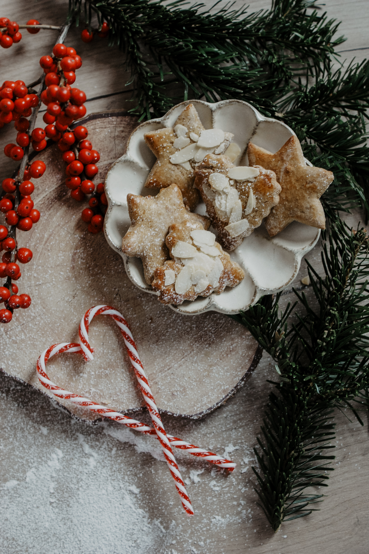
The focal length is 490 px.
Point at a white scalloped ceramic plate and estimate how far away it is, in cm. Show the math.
Position in the image: (254, 249)
Opposite edges: (144, 123), (277, 291)
Size in the image = sqrt((277 - 144)^2 + (291 - 123)^2) = 214 px
Actual size ≈ 15.8 cm
Distance from the camera = focal length * actual size / size in the image = 490 * 15.8 / 214 = 36.2 cm
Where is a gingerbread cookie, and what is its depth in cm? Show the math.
Position in the image: (183, 153)
Opposite edges: (163, 187), (200, 121)
Size in the image = sqrt((200 - 163)^2 + (187 - 121)^2) = 76 px
Actual size ≈ 5.5 cm
Distance from the camera = focal length * actual size / size in the image = 490 * 5.5 / 76 = 35.5 cm
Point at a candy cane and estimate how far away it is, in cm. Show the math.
Position in the image: (143, 388)
Opposite edges: (75, 343), (193, 513)
Size in the image = sqrt((193 - 75)^2 + (513 - 343)^2) = 207 px
Actual size ≈ 15.8 cm
Distance from the camera = focal length * actual size / size in the image = 490 * 15.8 / 207 = 37.4 cm
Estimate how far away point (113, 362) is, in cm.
38.6
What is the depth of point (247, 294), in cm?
35.8
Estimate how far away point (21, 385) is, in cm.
38.9
